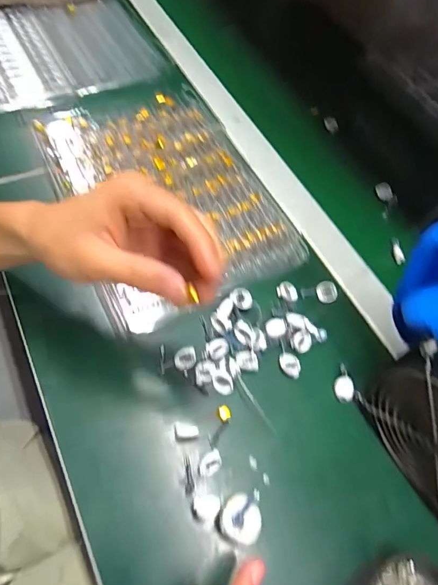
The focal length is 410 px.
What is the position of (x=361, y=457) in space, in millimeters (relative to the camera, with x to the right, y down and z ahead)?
(118, 136, 340)

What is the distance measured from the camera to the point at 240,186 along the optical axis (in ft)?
1.428

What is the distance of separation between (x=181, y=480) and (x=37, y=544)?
0.226 meters

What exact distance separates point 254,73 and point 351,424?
92.5 cm

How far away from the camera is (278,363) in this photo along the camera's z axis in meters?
0.365

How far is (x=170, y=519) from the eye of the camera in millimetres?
295

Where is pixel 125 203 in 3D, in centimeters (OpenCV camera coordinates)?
(-5.4, -5.2, 23.6)

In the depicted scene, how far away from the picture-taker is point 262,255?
1.339ft

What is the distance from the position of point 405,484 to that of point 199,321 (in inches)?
8.41

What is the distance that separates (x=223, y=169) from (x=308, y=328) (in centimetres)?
19.8

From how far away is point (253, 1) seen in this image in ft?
2.832

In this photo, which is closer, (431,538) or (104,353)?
(431,538)

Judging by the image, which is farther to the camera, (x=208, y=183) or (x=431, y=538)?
(x=208, y=183)

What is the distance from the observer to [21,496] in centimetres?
43.9

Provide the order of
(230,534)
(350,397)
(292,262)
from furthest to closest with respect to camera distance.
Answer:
(292,262), (350,397), (230,534)

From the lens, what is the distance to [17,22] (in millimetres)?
539

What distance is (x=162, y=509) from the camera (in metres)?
0.299

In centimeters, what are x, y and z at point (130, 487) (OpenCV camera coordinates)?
(-6.7, 14.6, 30.7)

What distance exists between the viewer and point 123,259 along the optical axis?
242 mm

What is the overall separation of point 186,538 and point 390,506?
160 mm

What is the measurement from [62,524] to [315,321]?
342 millimetres

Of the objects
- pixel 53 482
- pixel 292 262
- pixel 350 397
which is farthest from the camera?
pixel 53 482

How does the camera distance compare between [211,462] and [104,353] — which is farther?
[104,353]
